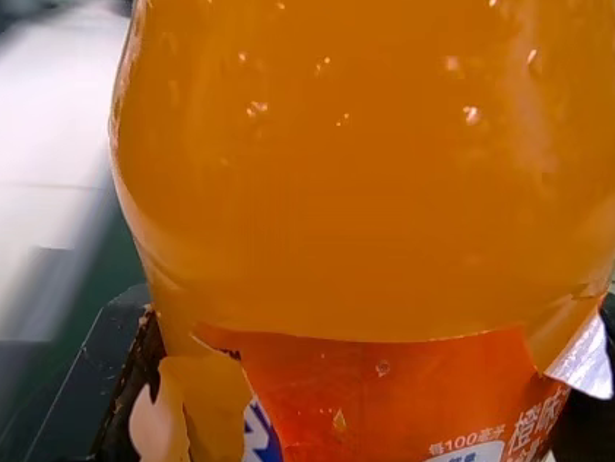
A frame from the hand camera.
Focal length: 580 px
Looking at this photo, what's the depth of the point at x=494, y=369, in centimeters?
I'd say 6.1 centimeters.
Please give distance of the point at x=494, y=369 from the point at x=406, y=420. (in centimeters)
approx 1.1 centimeters
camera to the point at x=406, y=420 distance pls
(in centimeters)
I'd say 6.2 centimeters.
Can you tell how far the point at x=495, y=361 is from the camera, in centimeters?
It's roughly 6.1 centimeters from the lens.
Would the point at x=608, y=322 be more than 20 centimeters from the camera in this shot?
No.
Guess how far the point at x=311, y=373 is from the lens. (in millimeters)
Around 61 millimeters.
